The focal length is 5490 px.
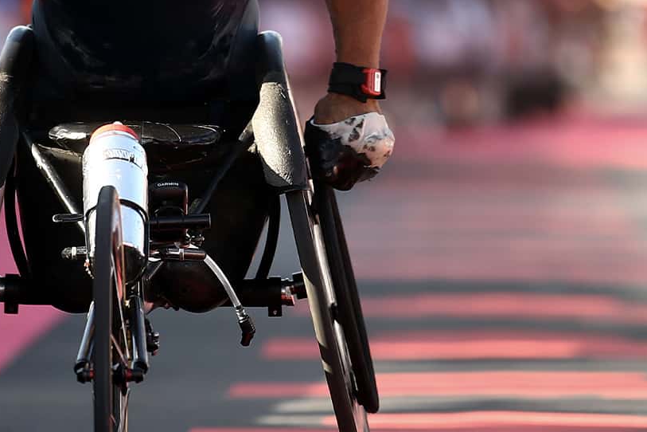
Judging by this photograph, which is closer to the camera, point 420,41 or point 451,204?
point 451,204

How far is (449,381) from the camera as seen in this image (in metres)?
18.0

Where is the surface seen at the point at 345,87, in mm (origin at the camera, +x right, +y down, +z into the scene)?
(50, -291, 12444)

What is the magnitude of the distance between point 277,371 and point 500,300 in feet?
18.5

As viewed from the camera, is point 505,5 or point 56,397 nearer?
point 56,397

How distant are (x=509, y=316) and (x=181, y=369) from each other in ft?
13.7

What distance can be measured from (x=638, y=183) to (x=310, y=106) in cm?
1207

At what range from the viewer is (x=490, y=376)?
18289 millimetres

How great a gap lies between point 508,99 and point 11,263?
167 feet

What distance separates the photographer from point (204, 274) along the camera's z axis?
475 inches

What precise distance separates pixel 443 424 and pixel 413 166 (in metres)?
33.5

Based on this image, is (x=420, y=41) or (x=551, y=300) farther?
(x=420, y=41)

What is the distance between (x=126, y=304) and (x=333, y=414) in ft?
15.4

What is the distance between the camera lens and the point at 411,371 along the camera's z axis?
18607 millimetres

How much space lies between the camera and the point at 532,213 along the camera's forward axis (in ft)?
121

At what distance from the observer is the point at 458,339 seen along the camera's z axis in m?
20.7

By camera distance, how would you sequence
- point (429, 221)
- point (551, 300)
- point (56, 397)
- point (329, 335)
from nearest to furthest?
1. point (329, 335)
2. point (56, 397)
3. point (551, 300)
4. point (429, 221)

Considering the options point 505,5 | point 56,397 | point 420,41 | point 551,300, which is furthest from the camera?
point 505,5

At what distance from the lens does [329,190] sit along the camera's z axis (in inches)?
478

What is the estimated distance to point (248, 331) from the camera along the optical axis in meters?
12.2

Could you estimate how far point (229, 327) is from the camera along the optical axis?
21.7m

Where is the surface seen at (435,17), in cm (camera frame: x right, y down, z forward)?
(135, -237, 6576)

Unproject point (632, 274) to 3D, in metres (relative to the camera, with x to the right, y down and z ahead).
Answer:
(1.53, 0.29, 27.22)
